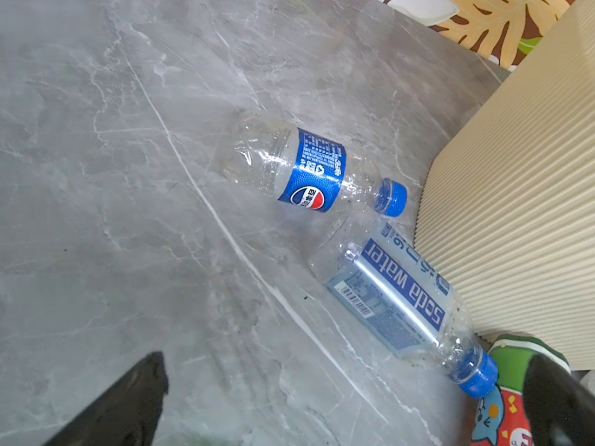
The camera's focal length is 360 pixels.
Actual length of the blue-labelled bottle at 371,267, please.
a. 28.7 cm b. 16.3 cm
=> b
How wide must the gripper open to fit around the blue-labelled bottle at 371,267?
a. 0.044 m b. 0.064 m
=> b
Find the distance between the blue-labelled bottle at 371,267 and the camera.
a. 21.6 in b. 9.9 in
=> b
